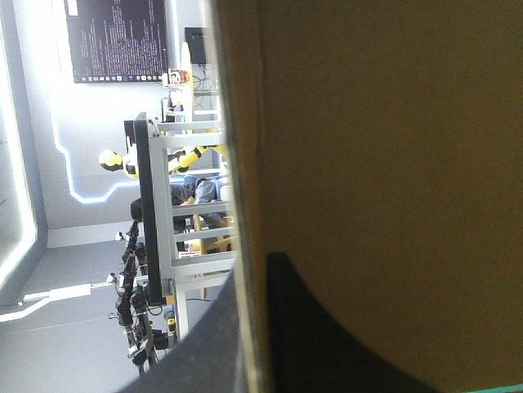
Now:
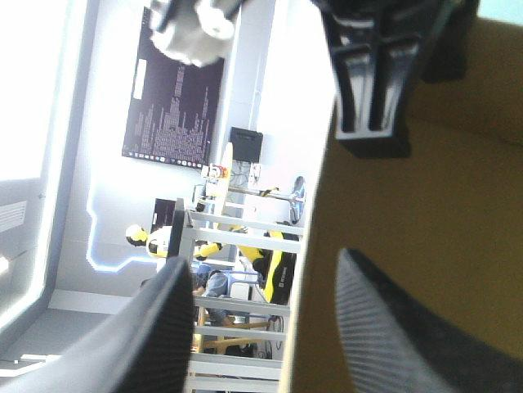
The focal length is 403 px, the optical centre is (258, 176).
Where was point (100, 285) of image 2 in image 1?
[93, 216]
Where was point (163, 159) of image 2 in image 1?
[119, 78]
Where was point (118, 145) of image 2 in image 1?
[68, 72]
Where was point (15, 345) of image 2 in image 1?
[25, 288]
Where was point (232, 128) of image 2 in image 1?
[186, 29]
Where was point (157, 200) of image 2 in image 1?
[125, 122]
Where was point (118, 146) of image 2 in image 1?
[69, 73]
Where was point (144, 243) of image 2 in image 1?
[120, 166]
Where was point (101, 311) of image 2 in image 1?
[101, 240]
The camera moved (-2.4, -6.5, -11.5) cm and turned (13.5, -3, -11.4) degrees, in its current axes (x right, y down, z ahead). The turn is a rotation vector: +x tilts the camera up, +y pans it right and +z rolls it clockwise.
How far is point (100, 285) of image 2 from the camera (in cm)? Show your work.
Match in image 1: (93, 216)
Lens distortion: small
Corrected for the turn = (93, 216) rotated by (-13.5, 3, 11.4) degrees = (96, 280)
Shift in y = 280 - 285 = -5 px, too small to triangulate
Estimated depth: about 604.9 cm
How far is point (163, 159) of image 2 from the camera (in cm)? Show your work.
Match in image 1: (119, 78)
Lens distortion: small
Corrected for the turn = (119, 78) rotated by (-13.5, 3, 11.4) degrees = (158, 153)
Shift in y = 153 - 159 = -6 px, too small to triangulate
Estimated depth: about 617.9 cm
